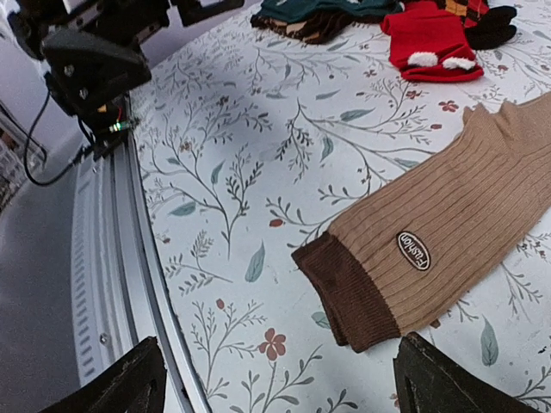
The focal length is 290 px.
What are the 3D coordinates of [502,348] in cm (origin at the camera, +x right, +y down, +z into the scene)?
(11.9, 7.6, 11.0)

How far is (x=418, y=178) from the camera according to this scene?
0.589ft

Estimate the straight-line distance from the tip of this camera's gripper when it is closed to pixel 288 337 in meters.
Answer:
0.074

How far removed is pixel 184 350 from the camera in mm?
181

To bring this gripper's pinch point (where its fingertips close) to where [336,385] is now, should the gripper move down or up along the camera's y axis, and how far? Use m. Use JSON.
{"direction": "down", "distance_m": 0.046}

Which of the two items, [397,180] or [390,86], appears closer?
[397,180]

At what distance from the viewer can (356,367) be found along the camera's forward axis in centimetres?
13.8

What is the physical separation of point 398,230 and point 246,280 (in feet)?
0.341

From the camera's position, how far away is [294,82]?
30.9 centimetres

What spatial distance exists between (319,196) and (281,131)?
89mm

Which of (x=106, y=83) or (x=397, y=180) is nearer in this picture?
(x=106, y=83)

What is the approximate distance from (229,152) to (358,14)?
247 millimetres

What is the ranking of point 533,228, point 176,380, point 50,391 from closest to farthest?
point 533,228, point 176,380, point 50,391

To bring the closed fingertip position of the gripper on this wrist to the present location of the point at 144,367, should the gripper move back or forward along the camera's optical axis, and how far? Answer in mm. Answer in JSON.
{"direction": "back", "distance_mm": 18}

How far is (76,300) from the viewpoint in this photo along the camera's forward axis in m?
0.250

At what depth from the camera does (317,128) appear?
25.1cm

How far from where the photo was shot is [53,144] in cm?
59.8

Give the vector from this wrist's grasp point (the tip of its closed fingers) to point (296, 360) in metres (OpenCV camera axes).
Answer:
(0.010, 0.037, 0.059)

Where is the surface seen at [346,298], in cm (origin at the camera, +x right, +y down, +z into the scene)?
(3.8, 5.1, 15.2)

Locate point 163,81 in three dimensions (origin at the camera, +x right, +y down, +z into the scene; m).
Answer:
(-0.213, -0.231, 0.488)

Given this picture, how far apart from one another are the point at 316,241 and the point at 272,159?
0.308 ft

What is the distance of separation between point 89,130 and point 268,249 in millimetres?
442

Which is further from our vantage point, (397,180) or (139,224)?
(139,224)

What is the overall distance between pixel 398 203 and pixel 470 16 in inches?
11.32

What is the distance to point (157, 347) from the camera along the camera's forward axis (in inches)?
3.40

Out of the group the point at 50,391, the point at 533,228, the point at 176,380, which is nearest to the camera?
the point at 533,228

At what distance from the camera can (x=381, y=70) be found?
0.869 feet
